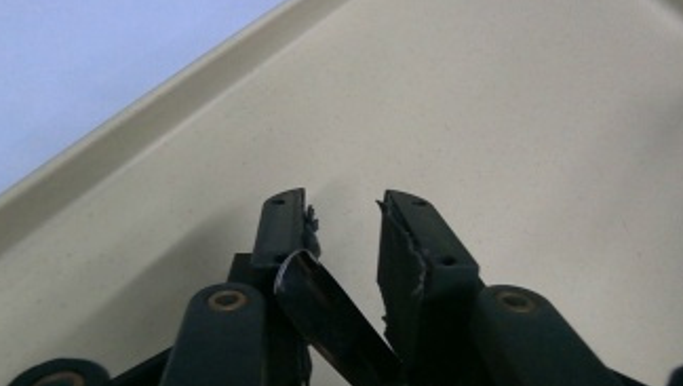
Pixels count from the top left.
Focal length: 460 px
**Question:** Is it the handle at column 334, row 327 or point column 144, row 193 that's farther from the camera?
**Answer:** point column 144, row 193

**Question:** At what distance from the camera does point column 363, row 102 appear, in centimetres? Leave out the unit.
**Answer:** 15.9

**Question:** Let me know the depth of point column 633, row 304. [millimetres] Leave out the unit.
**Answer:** 161

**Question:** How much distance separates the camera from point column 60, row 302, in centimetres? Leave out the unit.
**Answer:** 10.8

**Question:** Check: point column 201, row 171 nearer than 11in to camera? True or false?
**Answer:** true

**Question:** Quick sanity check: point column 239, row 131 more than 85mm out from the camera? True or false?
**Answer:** true

